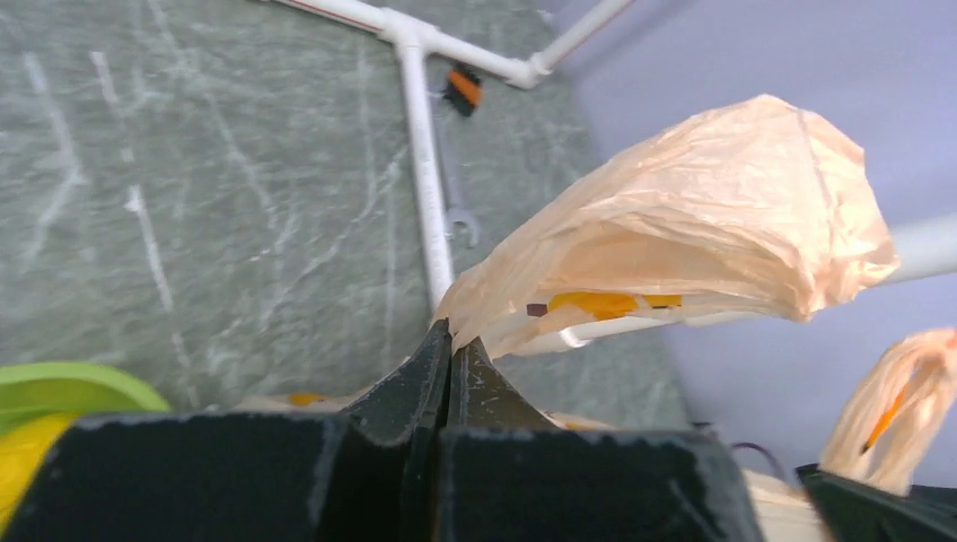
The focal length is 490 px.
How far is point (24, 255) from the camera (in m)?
0.312
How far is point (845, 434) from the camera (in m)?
0.231
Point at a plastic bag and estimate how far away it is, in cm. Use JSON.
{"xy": [722, 220], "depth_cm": 9.0}
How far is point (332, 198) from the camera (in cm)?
45.9
